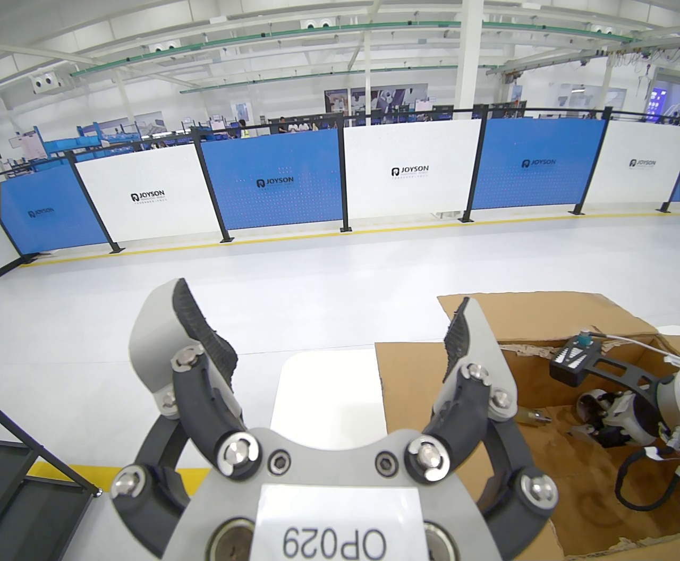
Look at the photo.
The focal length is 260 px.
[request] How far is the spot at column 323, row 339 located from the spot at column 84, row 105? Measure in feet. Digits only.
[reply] 40.1
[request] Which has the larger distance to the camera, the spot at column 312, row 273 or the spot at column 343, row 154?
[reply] spot at column 343, row 154
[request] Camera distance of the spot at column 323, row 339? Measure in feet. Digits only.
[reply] 4.9
